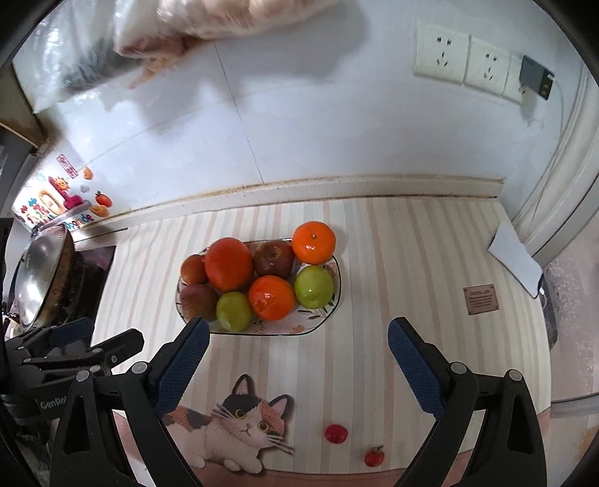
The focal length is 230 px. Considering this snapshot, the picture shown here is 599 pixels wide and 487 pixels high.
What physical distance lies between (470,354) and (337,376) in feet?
0.695

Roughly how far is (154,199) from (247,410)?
1.578 feet

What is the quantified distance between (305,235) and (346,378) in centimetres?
20.7

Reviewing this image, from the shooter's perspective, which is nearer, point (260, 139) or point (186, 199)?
point (260, 139)

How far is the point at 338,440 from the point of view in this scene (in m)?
0.220

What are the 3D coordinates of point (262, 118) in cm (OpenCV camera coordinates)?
(-5.3, -21.0, 31.0)

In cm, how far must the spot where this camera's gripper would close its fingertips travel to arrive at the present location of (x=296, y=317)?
20.8

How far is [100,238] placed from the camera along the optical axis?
0.532 meters

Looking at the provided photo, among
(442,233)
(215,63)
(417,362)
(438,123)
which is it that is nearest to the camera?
(417,362)

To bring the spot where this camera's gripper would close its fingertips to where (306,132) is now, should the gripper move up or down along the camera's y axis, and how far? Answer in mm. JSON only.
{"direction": "up", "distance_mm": 232}

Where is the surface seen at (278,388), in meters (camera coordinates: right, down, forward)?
(-0.027, 0.188, 0.287)

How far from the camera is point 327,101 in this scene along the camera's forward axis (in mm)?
282

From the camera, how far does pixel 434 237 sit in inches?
14.44

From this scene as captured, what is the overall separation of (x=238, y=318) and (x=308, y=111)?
1.037ft

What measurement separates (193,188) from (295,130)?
249mm

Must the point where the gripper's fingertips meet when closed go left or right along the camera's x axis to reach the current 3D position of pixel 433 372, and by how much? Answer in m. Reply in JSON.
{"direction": "right", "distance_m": 0.048}

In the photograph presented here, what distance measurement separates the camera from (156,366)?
0.223 feet

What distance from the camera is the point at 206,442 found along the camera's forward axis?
0.247 m

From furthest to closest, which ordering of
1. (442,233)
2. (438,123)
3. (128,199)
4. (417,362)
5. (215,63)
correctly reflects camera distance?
(128,199) → (442,233) → (438,123) → (215,63) → (417,362)

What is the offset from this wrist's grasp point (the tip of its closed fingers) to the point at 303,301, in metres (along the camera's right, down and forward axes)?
(0.007, 0.026, 0.173)

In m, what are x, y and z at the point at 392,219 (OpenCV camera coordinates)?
(0.176, -0.064, 0.399)

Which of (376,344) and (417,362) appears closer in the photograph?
(417,362)

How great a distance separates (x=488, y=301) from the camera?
288 mm

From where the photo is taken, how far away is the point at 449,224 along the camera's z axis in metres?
0.375

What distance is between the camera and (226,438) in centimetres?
25.1

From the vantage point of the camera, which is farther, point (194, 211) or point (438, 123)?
point (194, 211)

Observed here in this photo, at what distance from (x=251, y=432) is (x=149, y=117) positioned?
518 mm
